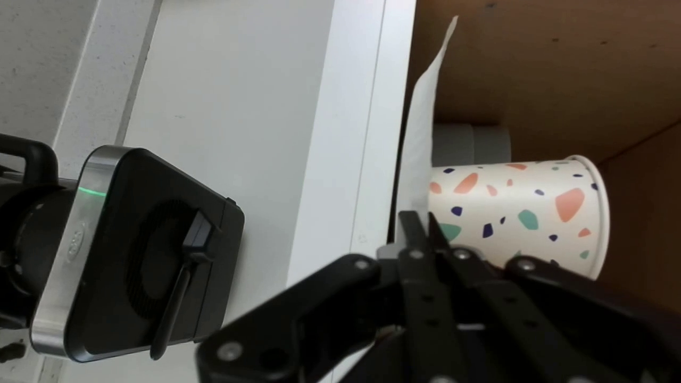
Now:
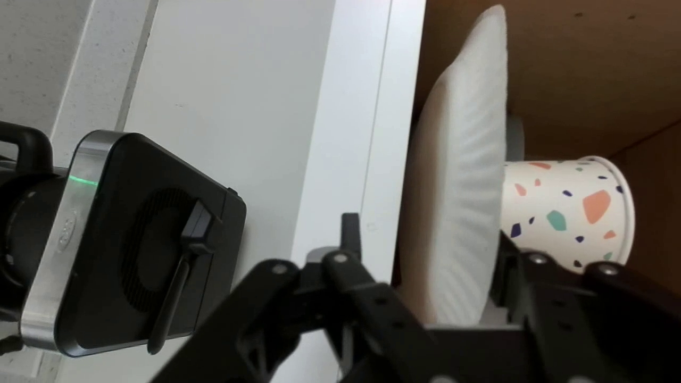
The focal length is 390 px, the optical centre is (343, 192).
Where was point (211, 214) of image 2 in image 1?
[211, 224]
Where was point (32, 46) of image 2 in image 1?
[35, 59]
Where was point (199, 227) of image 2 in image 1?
[199, 236]
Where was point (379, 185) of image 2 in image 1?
[370, 200]
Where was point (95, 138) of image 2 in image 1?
[102, 153]
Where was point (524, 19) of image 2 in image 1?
[505, 43]
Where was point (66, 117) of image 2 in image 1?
[68, 128]
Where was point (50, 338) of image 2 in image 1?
[59, 344]
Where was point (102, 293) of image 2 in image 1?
[109, 301]
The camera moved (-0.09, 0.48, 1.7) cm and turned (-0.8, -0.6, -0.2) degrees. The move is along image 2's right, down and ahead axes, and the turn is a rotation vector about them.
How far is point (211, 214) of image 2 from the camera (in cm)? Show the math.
Match in image 1: (211, 224)
Lens distortion: small
With the camera's turn undone = (211, 224) rotated by (0.8, 0.6, 0.2) degrees = (216, 218)
Parallax in x = 216 - 211 = 5 px, too small to triangulate
Estimated depth ≈ 40.1 cm
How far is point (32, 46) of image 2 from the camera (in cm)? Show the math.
Match in image 1: (35, 59)
Lens distortion: small
With the camera's turn undone = (35, 59) rotated by (0.8, 0.6, 0.2) degrees = (41, 53)
Parallax in x = 41 - 32 = 9 px, too small to triangulate
Estimated depth ≈ 56.1 cm
